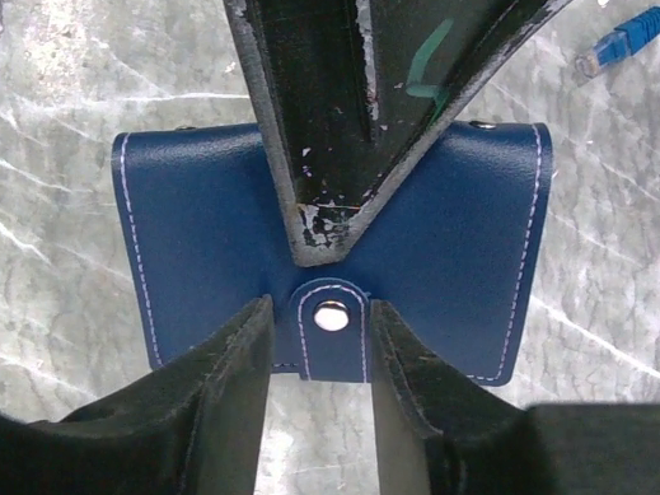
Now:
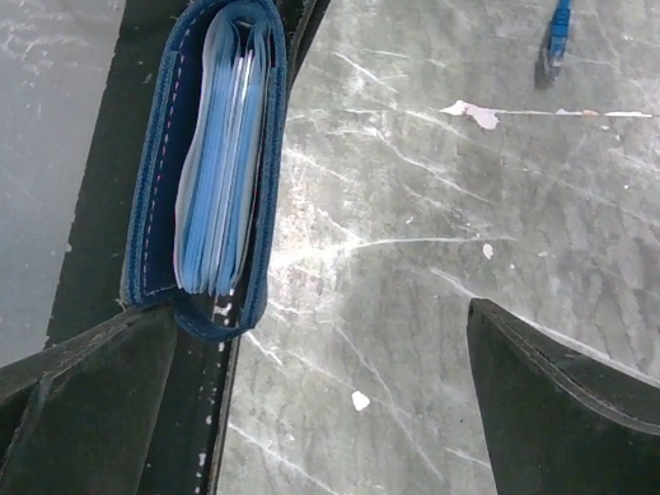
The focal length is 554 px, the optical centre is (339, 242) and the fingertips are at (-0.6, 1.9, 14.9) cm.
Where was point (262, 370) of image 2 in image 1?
[20, 271]
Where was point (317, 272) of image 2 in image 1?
[95, 134]
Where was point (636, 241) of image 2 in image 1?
[494, 119]
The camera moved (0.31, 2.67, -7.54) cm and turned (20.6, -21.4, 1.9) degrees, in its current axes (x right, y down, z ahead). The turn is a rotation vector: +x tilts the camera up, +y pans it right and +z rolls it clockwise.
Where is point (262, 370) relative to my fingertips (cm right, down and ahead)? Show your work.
Match in image 1: (20, 271)
Lens distortion: small
With the camera's turn undone = (20, 271) rotated by (-20.6, 21.4, -1.9) degrees = (247, 475)
Disparity in y = 475 - 370 = 105 px
Pixels from centre = 475 - 242 = 233 px
Depth = (focal length * move down - pixels from centre * move ahead) / disparity = (554 * 2.67 - 233 * (-7.54)) / 105 = (1479.18 - (-1756.82)) / 105 = 3236 / 105 = 30.8 cm
Right of the camera = (x - centre x) * depth / focal length = (262 - 339) * 30.8 / 554 = -4.3 cm
Down from the camera = (y - centre y) * depth / focal length = (370 - 242) * 30.8 / 554 = 7.1 cm
From the fingertips = (right, down, depth) - fingertips = (-4.3, 7.1, 30.8) - (-0.6, 1.9, 14.9) = (-3.7, 5.2, 15.9) cm
Between the fingers? no
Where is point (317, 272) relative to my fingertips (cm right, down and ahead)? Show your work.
Match in image 1: (95, 134)
Lens distortion: small
With the camera's turn undone = (95, 134) rotated by (-20.6, 21.4, -1.9) degrees = (318, 342)
Disparity in y = 342 - 272 = 70 px
Pixels from centre = 342 - 242 = 100 px
Depth = (focal length * move down - pixels from centre * move ahead) / disparity = (554 * 2.67 - 100 * (-7.54)) / 70 = (1479.18 - (-754)) / 70 = 2233.18 / 70 = 31.9 cm
Right of the camera = (x - centre x) * depth / focal length = (317 - 339) * 31.9 / 554 = -1.3 cm
Down from the camera = (y - centre y) * depth / focal length = (272 - 242) * 31.9 / 554 = 1.7 cm
From the fingertips = (right, down, depth) - fingertips = (-1.3, 1.7, 31.9) - (-0.6, 1.9, 14.9) = (-0.7, -0.2, 17.0) cm
Between the fingers? no
